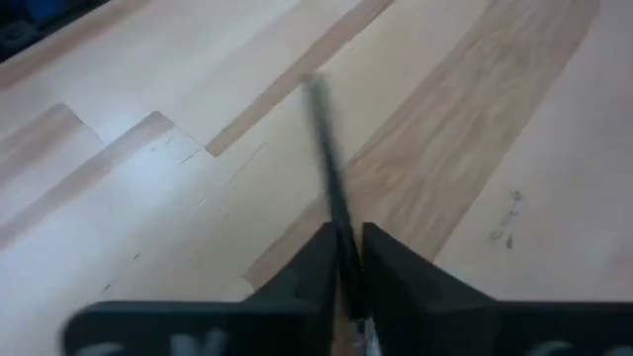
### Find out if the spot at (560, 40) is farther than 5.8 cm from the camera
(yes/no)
yes

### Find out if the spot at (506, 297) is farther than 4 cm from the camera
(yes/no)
yes

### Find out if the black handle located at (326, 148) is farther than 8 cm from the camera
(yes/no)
yes

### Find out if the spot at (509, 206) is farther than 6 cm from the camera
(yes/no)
yes

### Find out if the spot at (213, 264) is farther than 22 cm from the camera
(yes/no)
no

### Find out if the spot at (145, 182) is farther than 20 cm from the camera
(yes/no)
no

